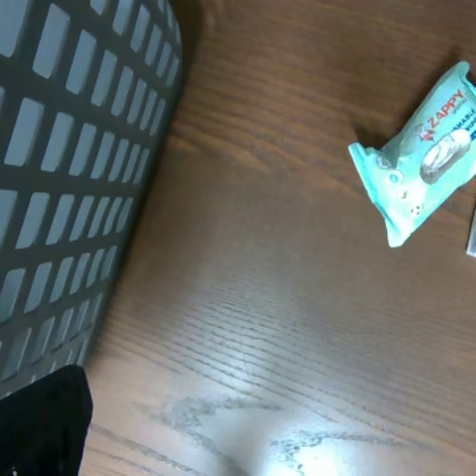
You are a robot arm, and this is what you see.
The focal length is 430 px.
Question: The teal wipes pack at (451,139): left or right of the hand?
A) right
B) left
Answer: A) right

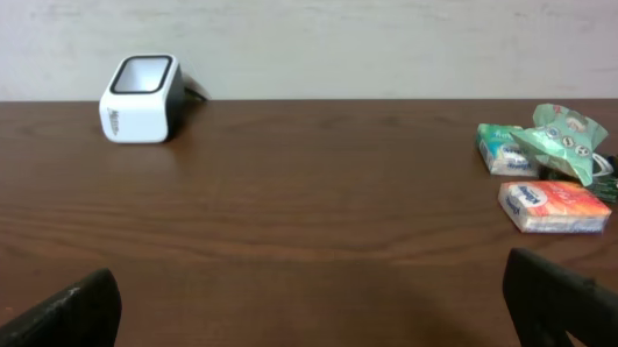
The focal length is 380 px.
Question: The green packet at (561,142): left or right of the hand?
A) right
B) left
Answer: A) right

